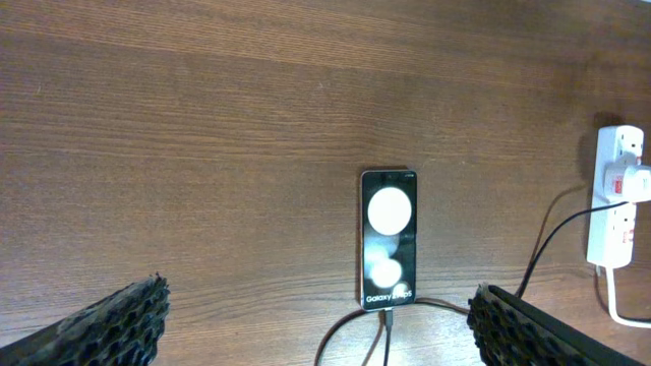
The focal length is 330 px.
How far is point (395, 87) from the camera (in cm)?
38.5
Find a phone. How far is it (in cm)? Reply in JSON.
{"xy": [388, 191], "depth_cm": 38.2}
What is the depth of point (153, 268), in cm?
32.5
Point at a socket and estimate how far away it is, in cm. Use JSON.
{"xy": [620, 140], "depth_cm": 46.5}
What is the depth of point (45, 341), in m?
0.060
